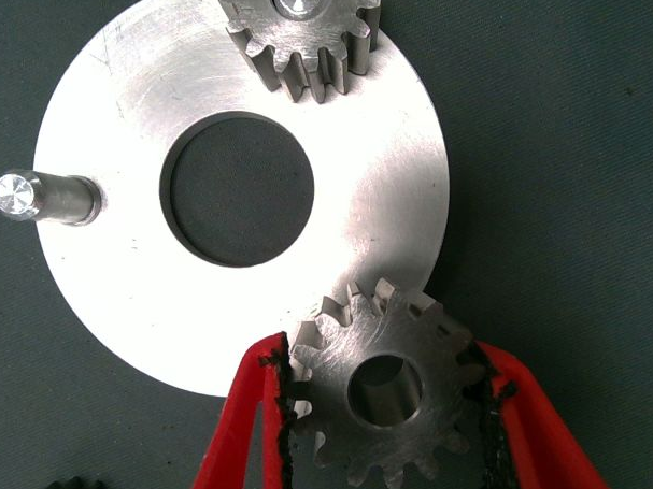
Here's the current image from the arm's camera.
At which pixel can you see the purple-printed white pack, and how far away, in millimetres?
can't see any purple-printed white pack
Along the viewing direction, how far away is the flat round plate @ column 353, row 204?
133 millimeters
